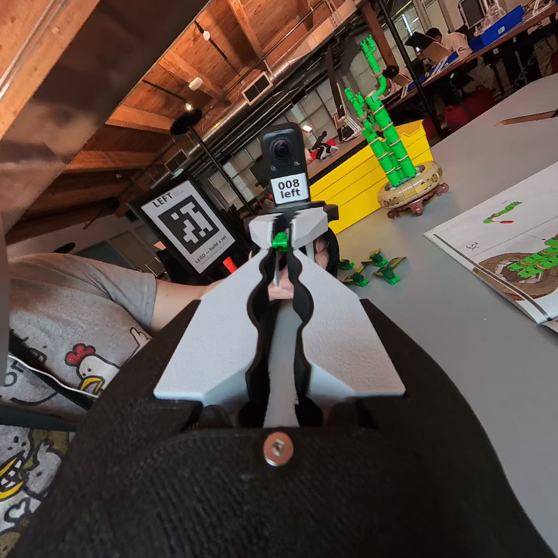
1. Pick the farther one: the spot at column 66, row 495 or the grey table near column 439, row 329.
The grey table near column 439, row 329
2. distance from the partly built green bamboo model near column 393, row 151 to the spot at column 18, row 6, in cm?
391.4 cm
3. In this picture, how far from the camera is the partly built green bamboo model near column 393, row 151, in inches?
15.0 in
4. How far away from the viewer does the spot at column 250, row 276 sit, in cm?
10.7 cm
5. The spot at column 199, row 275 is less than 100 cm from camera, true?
Yep
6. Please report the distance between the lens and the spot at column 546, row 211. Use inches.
9.2 in
